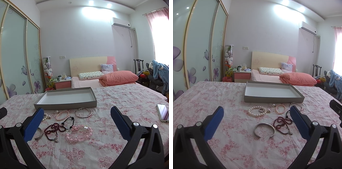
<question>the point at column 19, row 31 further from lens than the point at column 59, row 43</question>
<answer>no</answer>
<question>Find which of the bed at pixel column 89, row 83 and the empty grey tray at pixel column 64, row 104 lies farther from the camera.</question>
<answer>That would be the bed.</answer>
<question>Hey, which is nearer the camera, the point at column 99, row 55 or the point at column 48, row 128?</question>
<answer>The point at column 48, row 128 is nearer.</answer>
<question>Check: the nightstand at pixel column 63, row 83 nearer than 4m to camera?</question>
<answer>yes</answer>
